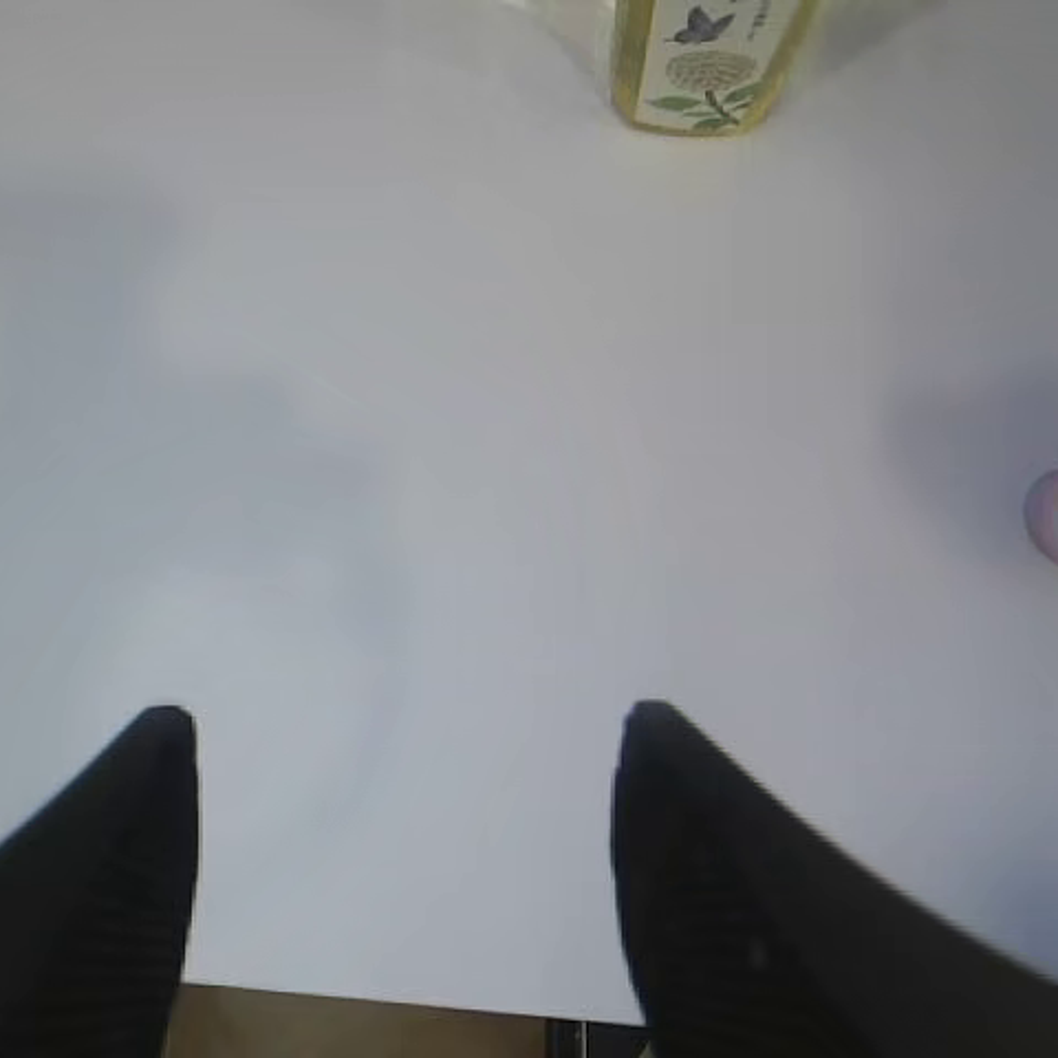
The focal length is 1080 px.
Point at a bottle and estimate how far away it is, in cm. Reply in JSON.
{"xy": [699, 67], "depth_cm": 35.5}
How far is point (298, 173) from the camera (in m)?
0.425
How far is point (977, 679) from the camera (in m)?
0.367
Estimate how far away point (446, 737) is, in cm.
38.6
